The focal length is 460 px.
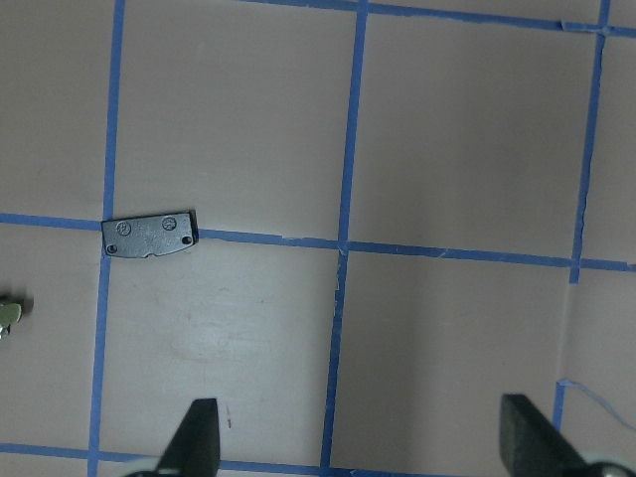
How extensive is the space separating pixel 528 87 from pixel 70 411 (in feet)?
1.89

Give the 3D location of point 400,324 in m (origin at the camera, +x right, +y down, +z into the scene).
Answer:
(0.083, 0.087, 0.479)

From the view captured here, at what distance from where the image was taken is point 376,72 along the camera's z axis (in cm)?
46.5

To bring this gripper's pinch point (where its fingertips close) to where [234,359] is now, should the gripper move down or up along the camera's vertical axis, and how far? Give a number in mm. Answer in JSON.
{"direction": "down", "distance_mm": 66}

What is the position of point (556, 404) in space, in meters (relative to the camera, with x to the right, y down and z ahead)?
(0.250, 0.174, 0.487)

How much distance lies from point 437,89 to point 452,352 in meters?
0.27

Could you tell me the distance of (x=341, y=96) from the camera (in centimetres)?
46.5

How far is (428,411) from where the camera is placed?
19.09 inches

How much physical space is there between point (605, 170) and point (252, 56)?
1.244ft

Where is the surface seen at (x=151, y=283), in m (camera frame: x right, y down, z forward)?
(-0.173, 0.044, 0.472)

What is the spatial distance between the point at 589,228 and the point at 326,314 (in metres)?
0.29

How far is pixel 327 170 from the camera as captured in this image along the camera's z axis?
1.539 feet

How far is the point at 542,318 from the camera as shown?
1.581ft

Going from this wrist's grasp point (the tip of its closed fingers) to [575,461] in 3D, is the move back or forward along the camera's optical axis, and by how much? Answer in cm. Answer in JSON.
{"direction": "back", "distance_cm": 5.0}

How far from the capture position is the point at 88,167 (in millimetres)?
464

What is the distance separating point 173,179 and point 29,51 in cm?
19.0

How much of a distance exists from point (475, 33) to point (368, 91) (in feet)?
0.40

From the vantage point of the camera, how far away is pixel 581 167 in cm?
47.4

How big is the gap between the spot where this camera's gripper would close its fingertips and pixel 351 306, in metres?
0.32

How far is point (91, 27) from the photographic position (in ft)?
1.50

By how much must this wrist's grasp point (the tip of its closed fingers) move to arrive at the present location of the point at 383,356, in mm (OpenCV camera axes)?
(53, 63, 320)

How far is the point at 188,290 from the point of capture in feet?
1.55
